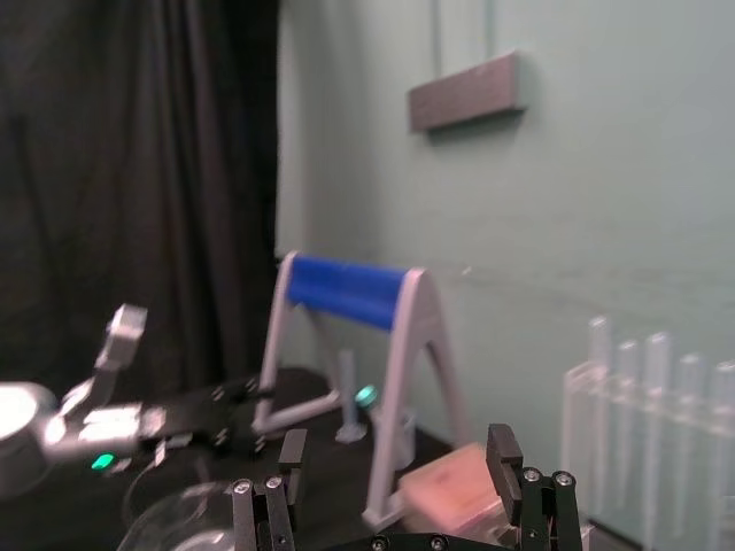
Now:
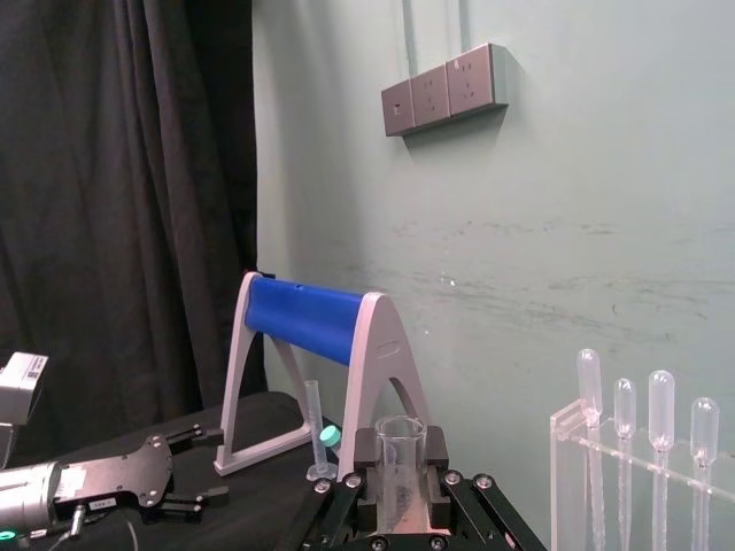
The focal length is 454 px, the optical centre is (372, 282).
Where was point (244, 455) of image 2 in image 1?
[279, 417]
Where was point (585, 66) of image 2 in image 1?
[599, 76]
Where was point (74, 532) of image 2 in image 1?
[158, 462]
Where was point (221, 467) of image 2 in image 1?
[259, 427]
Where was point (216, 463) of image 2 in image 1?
[255, 422]
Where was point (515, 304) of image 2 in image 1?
[525, 290]
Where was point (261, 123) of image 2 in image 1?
[283, 113]
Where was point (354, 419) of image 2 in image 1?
[398, 375]
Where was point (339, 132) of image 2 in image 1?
[362, 126]
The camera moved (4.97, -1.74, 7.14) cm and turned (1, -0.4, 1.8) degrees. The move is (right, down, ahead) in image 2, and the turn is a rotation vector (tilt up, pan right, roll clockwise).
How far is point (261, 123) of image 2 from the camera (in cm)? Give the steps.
In image 1: (283, 113)
Lens distortion: small
Corrected for the turn = (283, 113) rotated by (-1, 0.4, -1.8) degrees = (282, 125)
Shift in x = 282 - 261 = 21 px
Pixels from centre = 282 - 372 = -90 px
Depth = (focal length * move right - pixels from centre * move ahead) / shift = (454 * 4.97 - (-90) * 7.14) / 21 = (2256.38 - (-642.6)) / 21 = 2898.98 / 21 = 138.0 cm
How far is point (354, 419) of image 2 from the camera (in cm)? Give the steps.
In image 1: (398, 375)
Lens distortion: small
Corrected for the turn = (398, 375) rotated by (-1, 0.4, -1.8) degrees = (404, 382)
Shift in x = 404 - 354 = 50 px
Pixels from centre = 404 - 372 = 32 px
Depth = (focal length * move right - pixels from centre * move ahead) / shift = (454 * 4.97 - 32 * 7.14) / 50 = (2256.38 - 228.48) / 50 = 2027.9 / 50 = 40.6 cm
